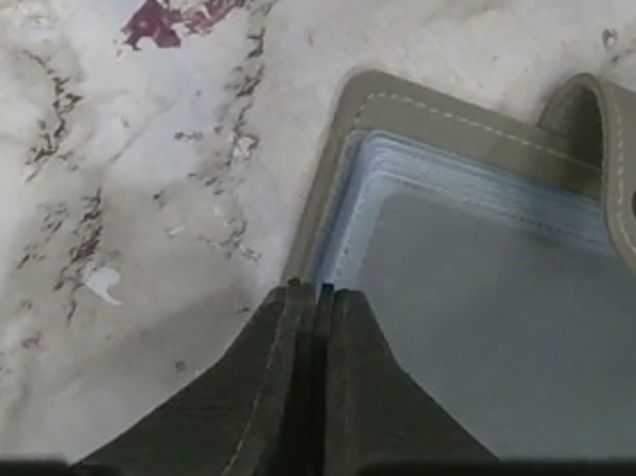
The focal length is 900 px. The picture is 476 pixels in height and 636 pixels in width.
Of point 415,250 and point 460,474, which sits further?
point 415,250

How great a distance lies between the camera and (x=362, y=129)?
6.54 inches

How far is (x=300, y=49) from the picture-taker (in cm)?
16.4

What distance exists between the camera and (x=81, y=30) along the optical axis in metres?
0.15

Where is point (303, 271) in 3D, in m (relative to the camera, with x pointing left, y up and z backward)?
(0.003, -0.006, -0.170)

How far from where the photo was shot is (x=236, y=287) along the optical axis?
0.17 meters

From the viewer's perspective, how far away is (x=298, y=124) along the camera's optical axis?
167 millimetres

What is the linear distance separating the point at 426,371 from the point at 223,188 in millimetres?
52

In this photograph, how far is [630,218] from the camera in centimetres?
15.3

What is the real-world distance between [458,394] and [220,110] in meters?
0.07

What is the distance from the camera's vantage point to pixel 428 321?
0.17m

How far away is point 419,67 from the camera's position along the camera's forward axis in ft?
0.56

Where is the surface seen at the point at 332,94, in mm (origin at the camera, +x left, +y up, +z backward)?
(-3, 27, -168)

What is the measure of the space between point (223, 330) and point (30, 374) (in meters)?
0.04

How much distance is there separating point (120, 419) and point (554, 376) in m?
0.09

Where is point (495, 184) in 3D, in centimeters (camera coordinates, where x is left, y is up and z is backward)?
(-3.4, 1.0, -16.9)

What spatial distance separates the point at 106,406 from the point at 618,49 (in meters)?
0.12

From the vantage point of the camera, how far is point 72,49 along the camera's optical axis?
153 millimetres
